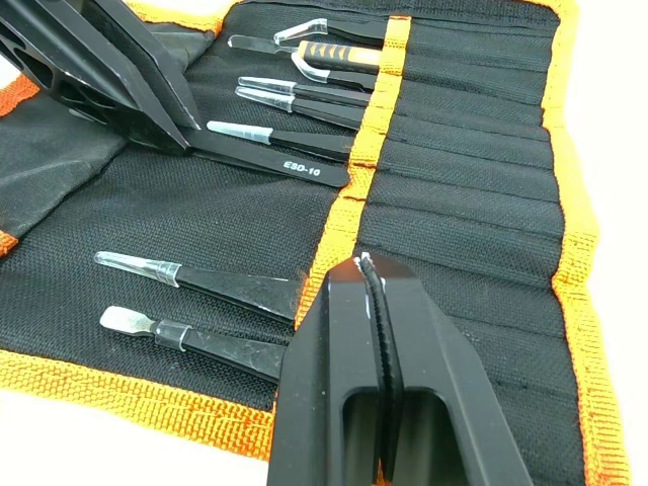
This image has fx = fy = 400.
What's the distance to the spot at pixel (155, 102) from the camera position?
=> 134 mm
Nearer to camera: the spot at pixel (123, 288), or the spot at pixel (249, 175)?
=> the spot at pixel (123, 288)
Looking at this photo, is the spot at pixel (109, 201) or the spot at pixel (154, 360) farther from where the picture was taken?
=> the spot at pixel (109, 201)
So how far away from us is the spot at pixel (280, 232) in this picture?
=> 121 mm
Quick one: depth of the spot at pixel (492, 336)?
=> 101 mm
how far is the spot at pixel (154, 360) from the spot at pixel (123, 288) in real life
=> 25 mm
